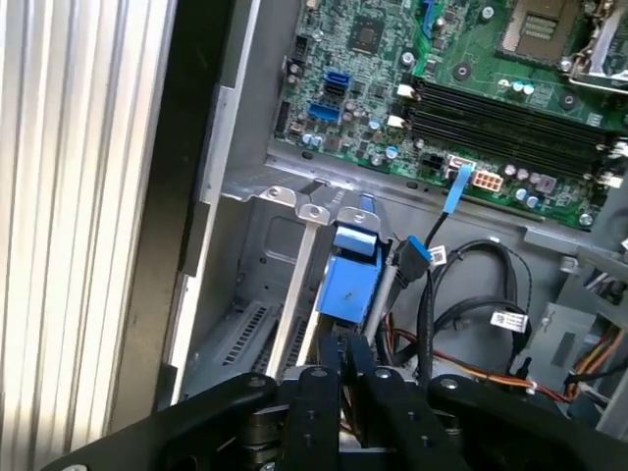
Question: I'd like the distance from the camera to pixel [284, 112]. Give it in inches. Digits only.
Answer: 11.3

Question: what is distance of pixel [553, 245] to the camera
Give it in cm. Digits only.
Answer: 29.4

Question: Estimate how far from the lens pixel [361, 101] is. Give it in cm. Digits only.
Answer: 28.3

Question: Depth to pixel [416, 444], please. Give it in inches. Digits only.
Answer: 3.1

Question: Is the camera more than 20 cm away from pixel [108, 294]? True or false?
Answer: True

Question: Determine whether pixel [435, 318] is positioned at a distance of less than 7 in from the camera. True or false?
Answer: False

